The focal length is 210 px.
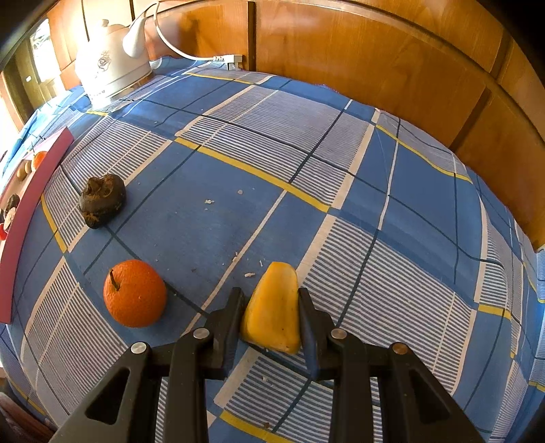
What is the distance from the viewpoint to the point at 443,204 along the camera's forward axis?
0.163 m

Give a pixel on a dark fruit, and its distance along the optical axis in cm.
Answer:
(101, 199), 12.5 cm

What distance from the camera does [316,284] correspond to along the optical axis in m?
0.127

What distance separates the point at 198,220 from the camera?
144 mm

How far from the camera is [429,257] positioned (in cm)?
13.7

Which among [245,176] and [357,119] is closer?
[245,176]

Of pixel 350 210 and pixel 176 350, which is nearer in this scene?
pixel 176 350

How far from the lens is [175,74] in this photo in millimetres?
289

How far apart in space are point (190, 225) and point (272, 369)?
10.9cm

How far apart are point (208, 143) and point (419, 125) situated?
1.033ft

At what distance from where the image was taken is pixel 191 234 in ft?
0.456

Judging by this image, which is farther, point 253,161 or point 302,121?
point 302,121

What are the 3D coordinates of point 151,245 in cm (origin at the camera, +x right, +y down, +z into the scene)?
(-8.3, 0.5, 13.3)

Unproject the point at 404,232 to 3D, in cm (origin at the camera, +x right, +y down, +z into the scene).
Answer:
(11.2, -0.4, 14.6)

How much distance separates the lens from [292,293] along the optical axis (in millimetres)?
102

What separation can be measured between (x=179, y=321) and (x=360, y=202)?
15.7cm

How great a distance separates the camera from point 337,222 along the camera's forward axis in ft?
0.482

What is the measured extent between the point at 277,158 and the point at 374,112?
0.178 m

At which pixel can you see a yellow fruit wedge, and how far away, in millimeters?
(273, 307), 94 millimeters
